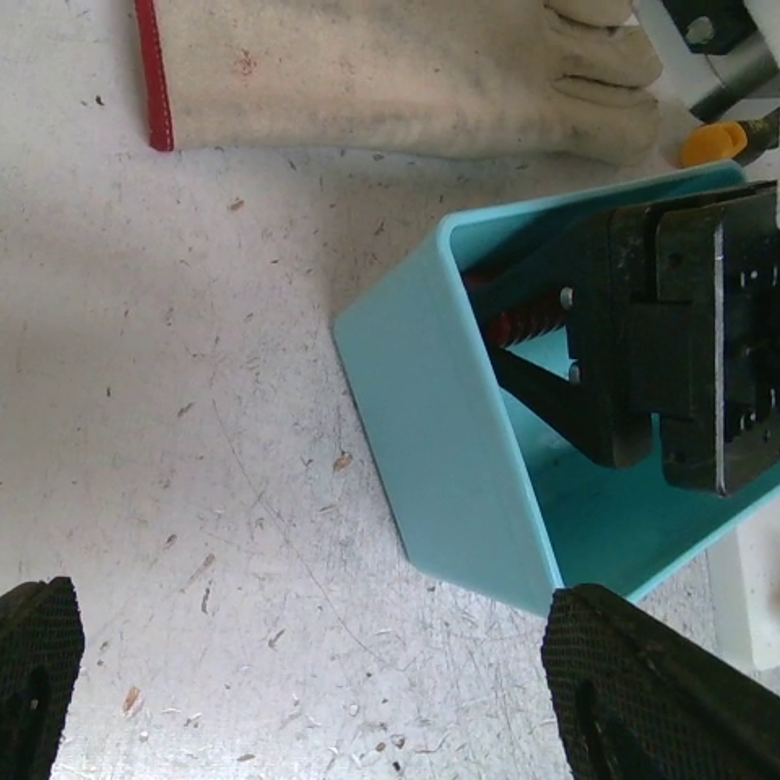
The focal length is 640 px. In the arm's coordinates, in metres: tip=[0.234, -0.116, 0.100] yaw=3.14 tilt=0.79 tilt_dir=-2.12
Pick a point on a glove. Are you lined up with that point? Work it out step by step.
Glove: pixel (426, 77)
Going straight down, the gripper lands at: (164, 579)
Offset right in the picture ≈ 0.080 m
Offset up in the picture ≈ 0.172 m
Picture right, in the arm's axes = (cos(yaw), sin(yaw)) = (cos(3.14), sin(3.14)) = (-1.000, 0.002)
Picture up, in the arm's axes = (-sin(yaw), cos(yaw)) = (-0.002, -1.000)
Move = offset right × picture right + offset up × picture up = 0.080 × (-1.000, 0.002) + 0.172 × (-0.002, -1.000) = (-0.080, -0.172) m
Target = tip + move = (0.234, -0.116) + (-0.080, -0.172) = (0.154, -0.288) m
Distance to move = √((-0.080)² + (-0.172)²) = 0.190 m
Lined up (within 0.02 m)? 0.190 ≥ 0.02, so no
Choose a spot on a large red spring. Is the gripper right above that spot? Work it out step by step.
Large red spring: pixel (541, 316)
Going straight down, the gripper lands at: (164, 579)
Offset right in the picture ≈ 0.098 m
Offset up in the picture ≈ 0.076 m
Picture right, in the arm's axes = (cos(yaw), sin(yaw)) = (cos(3.14), sin(3.14)) = (-1.000, 0.002)
Picture up, in the arm's axes = (-sin(yaw), cos(yaw)) = (-0.002, -1.000)
Move = offset right × picture right + offset up × picture up = 0.098 × (-1.000, 0.002) + 0.076 × (-0.002, -1.000) = (-0.098, -0.076) m
Target = tip + move = (0.234, -0.116) + (-0.098, -0.076) = (0.136, -0.192) m
Distance to move = √((-0.098)² + (-0.076)²) = 0.124 m
Lined up (within 0.02 m)? 0.124 ≥ 0.02, so no
